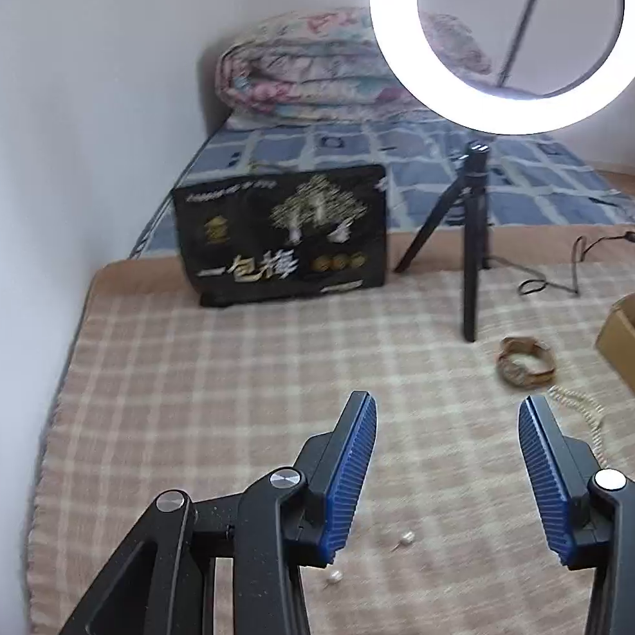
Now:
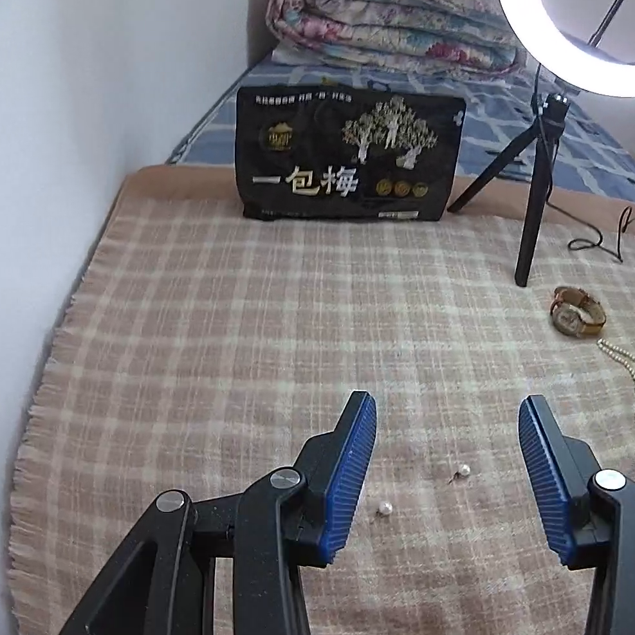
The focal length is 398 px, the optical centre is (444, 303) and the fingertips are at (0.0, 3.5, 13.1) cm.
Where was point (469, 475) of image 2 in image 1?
[413, 542]
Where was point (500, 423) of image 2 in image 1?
[444, 488]
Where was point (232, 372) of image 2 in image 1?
[196, 461]
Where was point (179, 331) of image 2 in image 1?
[150, 425]
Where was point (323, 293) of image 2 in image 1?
[273, 377]
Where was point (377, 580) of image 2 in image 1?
out of view
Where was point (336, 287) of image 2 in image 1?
[284, 370]
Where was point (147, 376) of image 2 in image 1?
[127, 467]
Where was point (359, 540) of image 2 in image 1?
[315, 604]
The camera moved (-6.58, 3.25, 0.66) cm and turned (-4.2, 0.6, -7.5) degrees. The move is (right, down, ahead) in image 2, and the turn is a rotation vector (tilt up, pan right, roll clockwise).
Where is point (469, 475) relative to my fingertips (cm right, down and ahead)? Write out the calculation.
Match in image 1: (413, 542)
Lens distortion: too large to triangulate
Depth by eye ≈ 26.5 cm
Right of the camera ≈ 1.8 cm
Down from the camera ≈ 12.3 cm
Offset = (right, down, depth) − fingertips = (1.8, 12.3, 26.5) − (0.0, 3.5, 13.1) = (1.8, 8.8, 13.4) cm
Between the fingers? no
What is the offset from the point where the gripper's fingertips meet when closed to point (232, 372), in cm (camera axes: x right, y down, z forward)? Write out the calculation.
Match in image 1: (196, 461)
Lens distortion: too large to triangulate
Depth by eye ≈ 26.9 cm
Right of the camera ≈ -16.2 cm
Down from the camera ≈ 5.3 cm
Offset = (right, down, depth) − fingertips = (-16.2, 5.3, 26.9) − (0.0, 3.5, 13.1) = (-16.2, 1.8, 13.8) cm
Between the fingers? no
